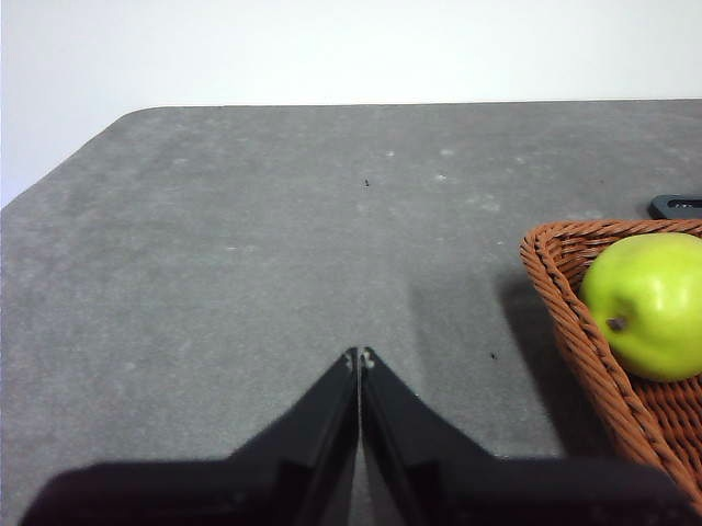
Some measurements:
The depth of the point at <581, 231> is 300 millimeters.
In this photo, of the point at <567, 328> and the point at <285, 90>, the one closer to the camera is the point at <567, 328>.
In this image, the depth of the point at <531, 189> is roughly 492 millimeters.
